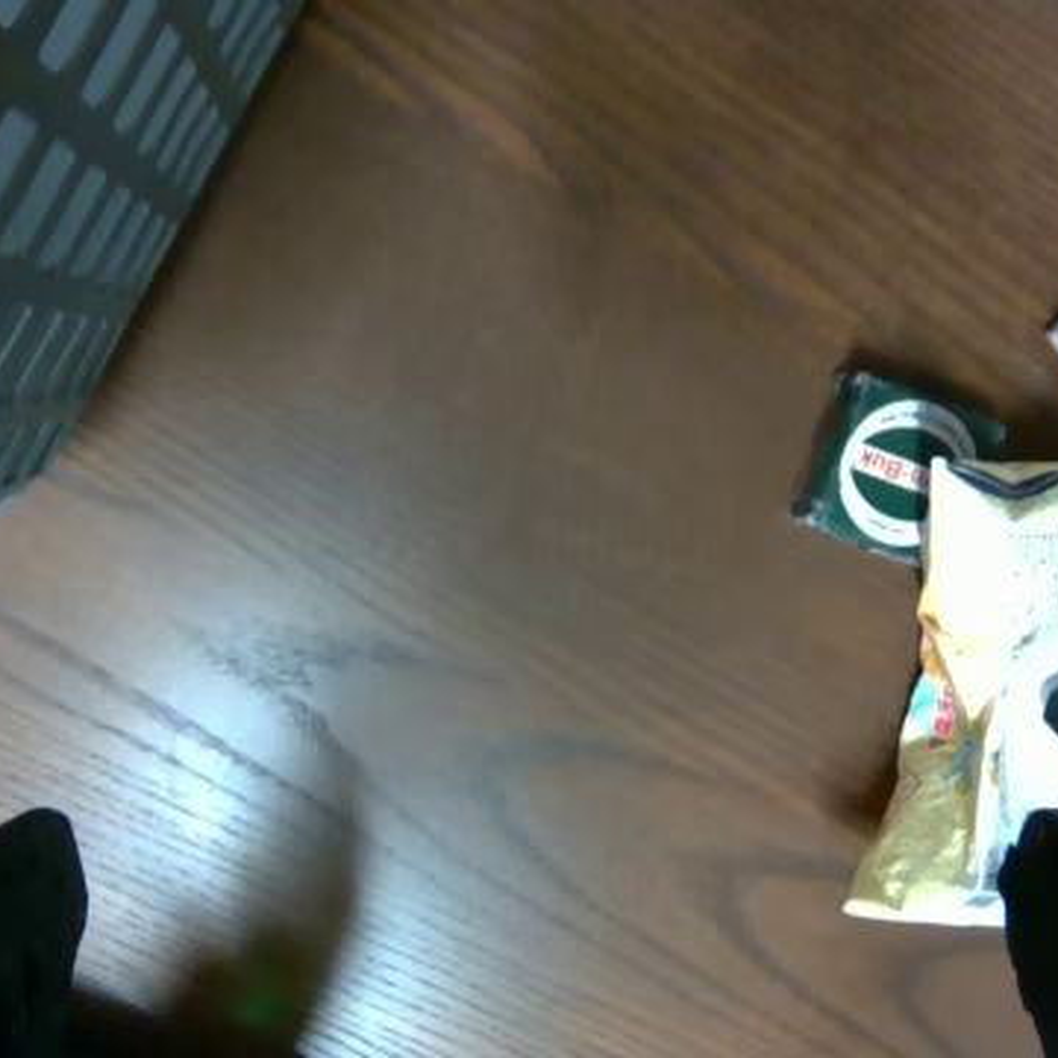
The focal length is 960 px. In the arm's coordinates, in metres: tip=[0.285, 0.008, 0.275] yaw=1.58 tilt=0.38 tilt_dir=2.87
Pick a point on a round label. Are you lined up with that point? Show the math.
Round label: at (912, 430)
Going straight down, the gripper lands at: (453, 550)
Error right in the picture ≈ 0.172 m
Error up in the picture ≈ 0.048 m
Picture right, in the arm's axes = (cos(yaw), sin(yaw)) = (cos(1.58), sin(1.58)) = (-0.009, 1.000)
Picture up, in the arm's axes = (-sin(yaw), cos(yaw)) = (-1.000, -0.009)
Move = error right × picture right + error up × picture up = 0.172 × (-0.009, 1.000) + 0.048 × (-1.000, -0.009) = (-0.050, 0.172) m
Target = tip + move = (0.285, 0.008) + (-0.050, 0.172) = (0.235, 0.180) m
Length of the move = √((-0.050)² + 0.172²) = 0.179 m
Lined up (within 0.02 m)? 0.179 ≥ 0.02, so no
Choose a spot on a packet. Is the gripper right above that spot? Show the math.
Packet: at (865, 489)
Going straight down, the gripper lands at: (453, 550)
Error right in the picture ≈ 0.155 m
Error up in the picture ≈ 0.026 m
Picture right, in the arm's axes = (cos(yaw), sin(yaw)) = (cos(1.58), sin(1.58)) = (-0.009, 1.000)
Picture up, in the arm's axes = (-sin(yaw), cos(yaw)) = (-1.000, -0.009)
Move = error right × picture right + error up × picture up = 0.155 × (-0.009, 1.000) + 0.026 × (-1.000, -0.009) = (-0.027, 0.155) m
Target = tip + move = (0.285, 0.008) + (-0.027, 0.155) = (0.258, 0.163) m
Length of the move = √((-0.027)² + 0.155²) = 0.157 m
Lined up (within 0.02 m)? 0.157 ≥ 0.02, so no
